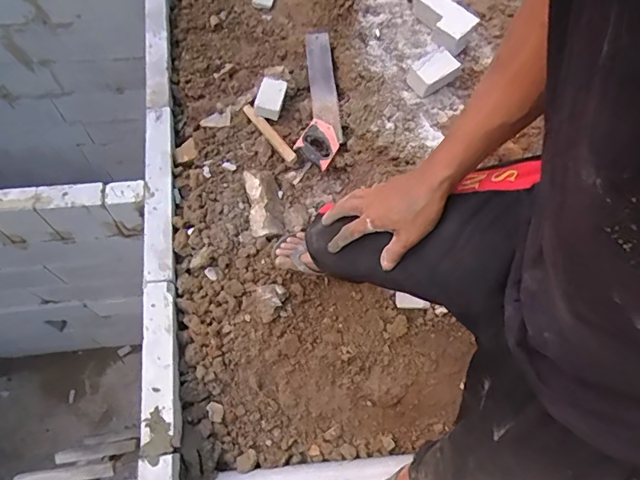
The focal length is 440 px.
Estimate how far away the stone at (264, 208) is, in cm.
117.9
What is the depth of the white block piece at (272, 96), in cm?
131.9
